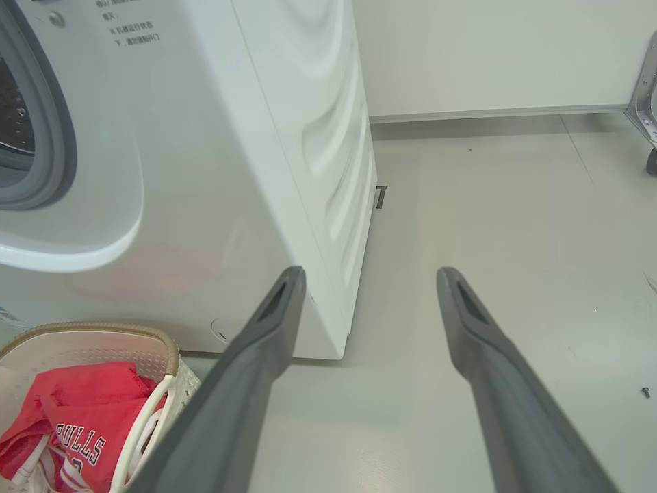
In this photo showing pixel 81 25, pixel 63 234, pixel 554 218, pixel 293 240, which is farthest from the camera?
pixel 554 218

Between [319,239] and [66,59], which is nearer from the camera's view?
[66,59]

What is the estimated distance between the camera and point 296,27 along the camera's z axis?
33.2 centimetres

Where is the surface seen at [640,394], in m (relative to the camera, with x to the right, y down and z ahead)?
(0.397, 0.187, 0.375)

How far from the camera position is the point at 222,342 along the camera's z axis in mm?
477

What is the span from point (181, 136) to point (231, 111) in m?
0.042

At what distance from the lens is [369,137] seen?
717mm

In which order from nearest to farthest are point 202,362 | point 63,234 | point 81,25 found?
point 81,25, point 63,234, point 202,362

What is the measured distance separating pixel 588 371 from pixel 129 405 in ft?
1.893

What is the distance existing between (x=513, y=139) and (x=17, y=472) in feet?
3.620

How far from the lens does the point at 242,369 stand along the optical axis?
0.071m

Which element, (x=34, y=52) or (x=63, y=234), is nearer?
(x=34, y=52)

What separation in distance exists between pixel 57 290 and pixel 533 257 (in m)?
0.720

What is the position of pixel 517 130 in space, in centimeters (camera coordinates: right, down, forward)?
(48.9, -30.4, 85.8)

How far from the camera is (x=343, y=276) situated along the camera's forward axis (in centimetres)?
48.3

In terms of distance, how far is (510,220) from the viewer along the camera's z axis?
643 mm

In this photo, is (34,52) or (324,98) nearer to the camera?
(34,52)

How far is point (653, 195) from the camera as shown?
0.605 metres

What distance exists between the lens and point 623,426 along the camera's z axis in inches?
14.02

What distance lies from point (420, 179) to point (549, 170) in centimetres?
28.7

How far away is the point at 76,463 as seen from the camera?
1.146 feet

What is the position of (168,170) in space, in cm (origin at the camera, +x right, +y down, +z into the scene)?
(-12.0, -5.6, 26.3)

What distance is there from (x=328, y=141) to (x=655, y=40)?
2.436ft
